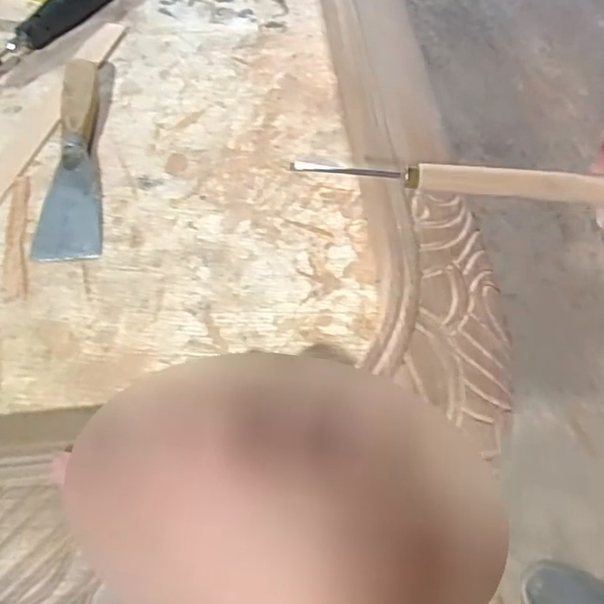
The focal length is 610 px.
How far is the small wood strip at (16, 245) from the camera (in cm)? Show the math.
Opposite edges: (17, 179), (14, 300)
Physical span across the view ~ 8.1 cm
Span in pixels = sqrt((17 - 14)**2 + (300 - 179)**2) = 121 px
Distance = focal length * physical span / span in pixels = 610 * 8.1 / 121 = 40.8 cm
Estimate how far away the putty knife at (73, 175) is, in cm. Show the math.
Opposite edges: (70, 61), (70, 261)
Physical span across the view ~ 14.1 cm
Span in pixels = 261 - 61 = 200 px
Distance = focal length * physical span / span in pixels = 610 * 14.1 / 200 = 43.0 cm
